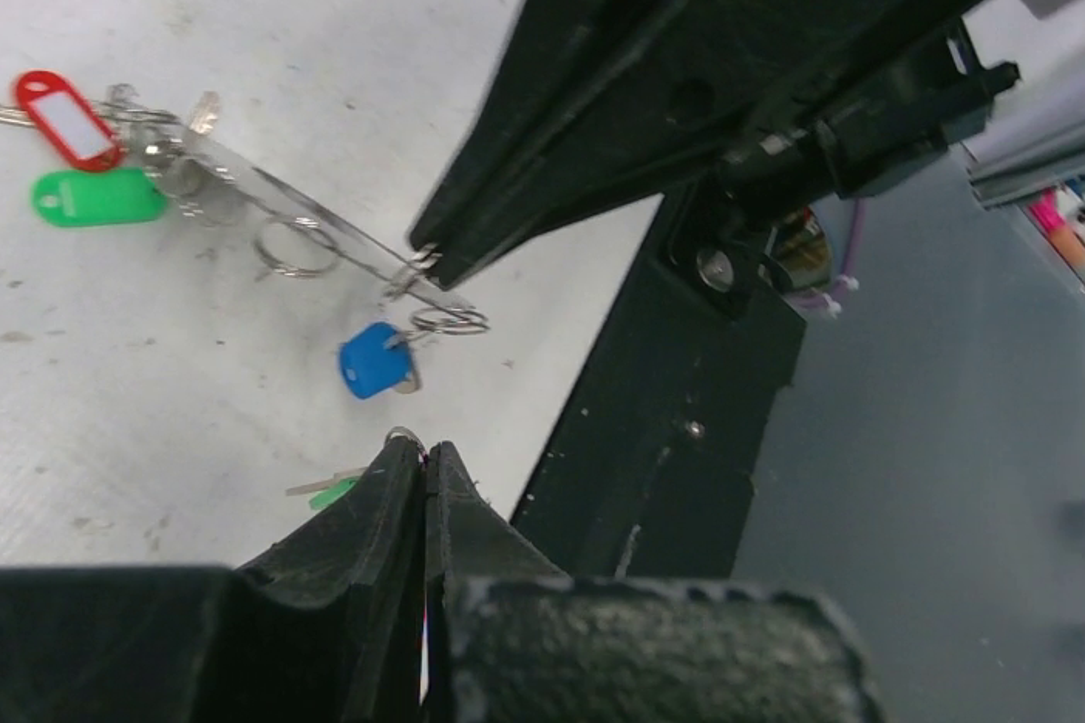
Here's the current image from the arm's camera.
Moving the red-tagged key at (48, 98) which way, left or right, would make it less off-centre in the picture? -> right
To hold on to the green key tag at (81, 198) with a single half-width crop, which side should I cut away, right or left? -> right
